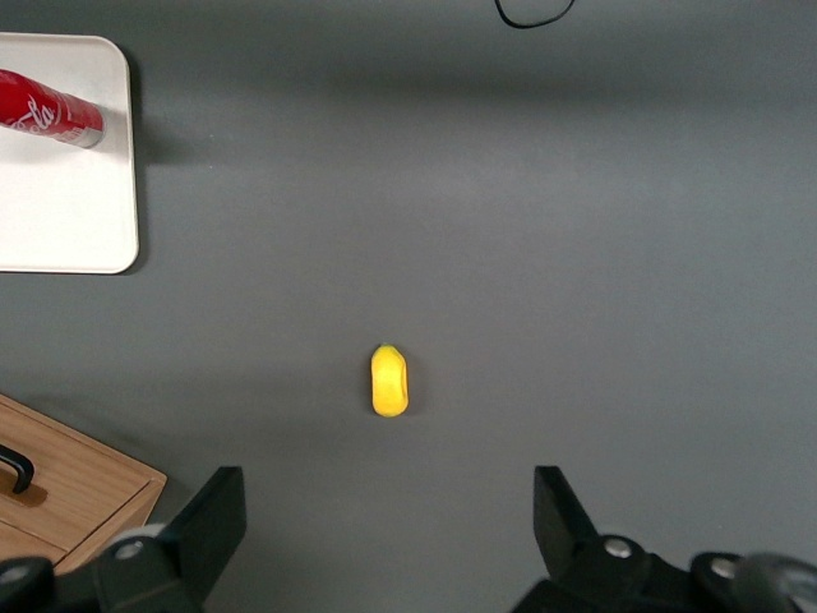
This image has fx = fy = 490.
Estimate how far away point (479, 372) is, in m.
0.619
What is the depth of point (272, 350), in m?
0.608
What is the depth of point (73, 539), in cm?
48.3
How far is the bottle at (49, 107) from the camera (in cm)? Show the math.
Actual span ≈ 4.5 cm
Opposite edges: (41, 134), (55, 91)
Apparent span = √((55 − 41)² + (134 − 91)²) = 45 px
Distance = focal length × actual span ÷ apparent span = 490 × 4.5 ÷ 45 = 49.0 cm
